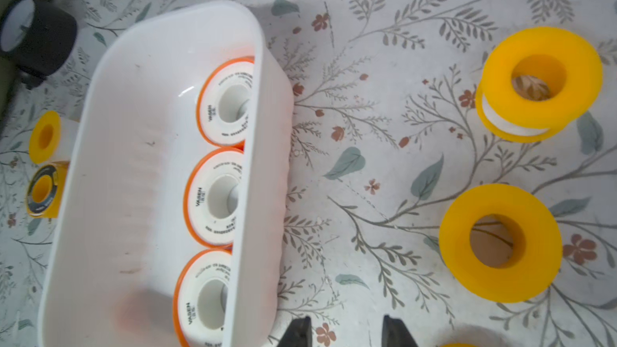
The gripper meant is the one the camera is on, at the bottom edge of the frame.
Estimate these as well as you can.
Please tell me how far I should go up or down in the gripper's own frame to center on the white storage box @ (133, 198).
1.0 inches down
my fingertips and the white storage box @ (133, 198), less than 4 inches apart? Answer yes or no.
no
